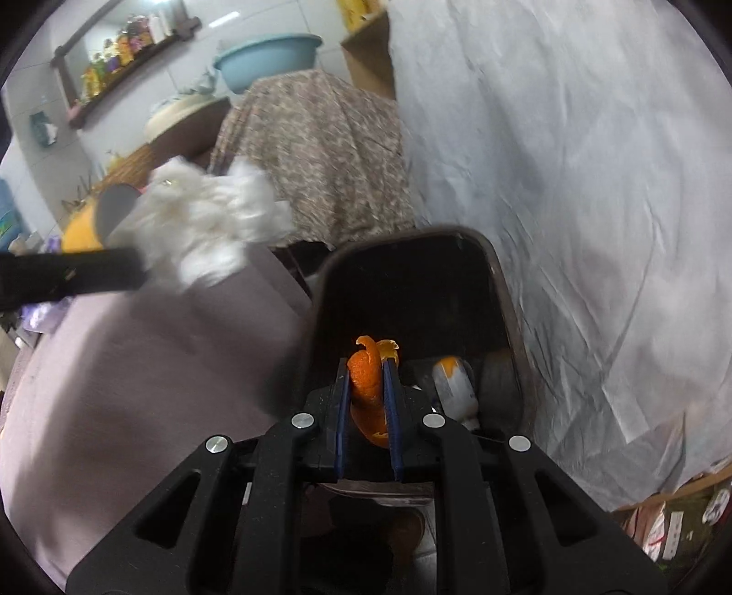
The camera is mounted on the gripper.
Q1. Depth estimate for the spot at (440, 383), please. Roughly is fine. Use a full sentence.
A1. The spot at (440, 383) has a depth from the camera of 18 inches.

Q2. Depth estimate for the dark bin near (499, 293), please. Roughly is fine. Use a full sentence.
A2. The dark bin near (499, 293) has a depth from the camera of 10 inches.

Q3. Depth estimate for the spot at (605, 293), please. Roughly is fine. Use a full sentence.
A3. The spot at (605, 293) has a depth from the camera of 6 inches.

Q4. Depth estimate for the spot at (309, 363), please. Roughly is fine. Use a full sentence.
A4. The spot at (309, 363) has a depth from the camera of 11 inches.

Q5. Depth estimate for the spot at (465, 235), please. Roughly is fine. Use a full sentence.
A5. The spot at (465, 235) has a depth from the camera of 12 inches.

Q6. Depth estimate for the spot at (440, 379), please. Roughly is fine. Use a full sentence.
A6. The spot at (440, 379) has a depth from the camera of 18 inches.

Q7. How distant is the spot at (605, 293) from the dark bin near (499, 293)? Roughly is fine. Use a full sentence.
A7. Between the dark bin near (499, 293) and the spot at (605, 293), the distance is 4 inches.

